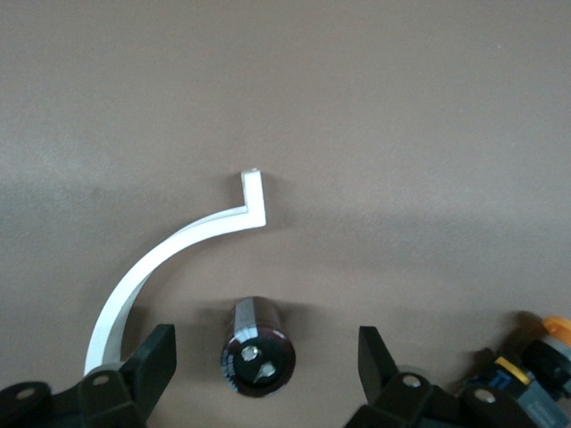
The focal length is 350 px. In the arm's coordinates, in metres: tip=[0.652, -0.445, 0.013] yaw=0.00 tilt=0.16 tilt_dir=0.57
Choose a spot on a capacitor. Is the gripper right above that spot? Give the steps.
Capacitor: at (259, 354)
Where the gripper would land: (266, 348)
Offset right in the image ~ -0.005 m
Offset up in the image ~ 0.009 m
Image right, in the arm's axes = (cos(yaw), sin(yaw)) = (cos(0.00), sin(0.00)) = (1.000, 0.000)
Image up, in the arm's axes = (-sin(yaw), cos(yaw)) = (0.000, 1.000)
Move = offset right * image right + offset up * image up = -0.005 * (1.000, 0.000) + 0.009 * (0.000, 1.000) = (-0.005, 0.009) m
Target = tip + move = (0.652, -0.445) + (-0.005, 0.009) = (0.647, -0.436) m
Length of the move = sqrt((-0.005)**2 + 0.009**2) = 0.010 m
Lined up (within 0.02 m)? 0.010 < 0.02, so yes
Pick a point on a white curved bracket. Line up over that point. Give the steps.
White curved bracket: at (103, 351)
Where the gripper would land: (266, 348)
Offset right in the image ~ -0.071 m
Offset up in the image ~ 0.005 m
Image right, in the arm's axes = (cos(yaw), sin(yaw)) = (cos(0.00), sin(0.00)) = (1.000, 0.000)
Image up, in the arm's axes = (-sin(yaw), cos(yaw)) = (0.000, 1.000)
Move = offset right * image right + offset up * image up = -0.071 * (1.000, 0.000) + 0.005 * (0.000, 1.000) = (-0.071, 0.005) m
Target = tip + move = (0.652, -0.445) + (-0.071, 0.005) = (0.581, -0.440) m
Length of the move = sqrt((-0.071)**2 + 0.005**2) = 0.071 m
Already lined up (within 0.02 m)? 0.071 >= 0.02, so no
